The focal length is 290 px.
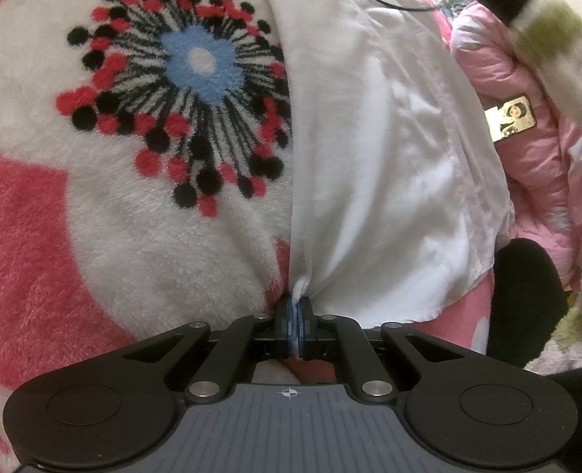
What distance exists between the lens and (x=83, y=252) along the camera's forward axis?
3.05 inches

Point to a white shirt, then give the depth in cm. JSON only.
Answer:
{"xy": [387, 166], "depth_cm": 17.9}

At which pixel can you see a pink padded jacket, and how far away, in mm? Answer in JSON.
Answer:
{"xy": [532, 143], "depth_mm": 447}

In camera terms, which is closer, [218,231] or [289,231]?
[218,231]

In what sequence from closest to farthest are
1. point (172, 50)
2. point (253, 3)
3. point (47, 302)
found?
point (47, 302) < point (172, 50) < point (253, 3)

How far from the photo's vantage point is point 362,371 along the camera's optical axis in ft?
0.218

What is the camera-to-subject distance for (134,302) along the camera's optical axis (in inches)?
3.44

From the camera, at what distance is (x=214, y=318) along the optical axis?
10.8cm

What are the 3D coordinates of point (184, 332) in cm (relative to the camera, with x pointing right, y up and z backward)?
(-3.4, -3.0, -8.6)

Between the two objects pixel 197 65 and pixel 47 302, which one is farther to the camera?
pixel 197 65

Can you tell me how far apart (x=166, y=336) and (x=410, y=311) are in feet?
0.521

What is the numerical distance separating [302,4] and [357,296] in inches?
7.76

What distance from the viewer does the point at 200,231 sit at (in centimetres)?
10.6

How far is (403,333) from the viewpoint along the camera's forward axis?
87 millimetres

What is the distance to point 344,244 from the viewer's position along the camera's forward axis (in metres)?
0.157

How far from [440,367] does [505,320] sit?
367 millimetres

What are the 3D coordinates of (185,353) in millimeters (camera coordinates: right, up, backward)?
(-29, -33, -74)

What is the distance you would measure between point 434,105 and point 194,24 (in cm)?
25.0

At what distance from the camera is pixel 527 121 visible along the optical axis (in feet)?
1.408

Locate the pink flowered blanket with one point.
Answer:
(24, 229)
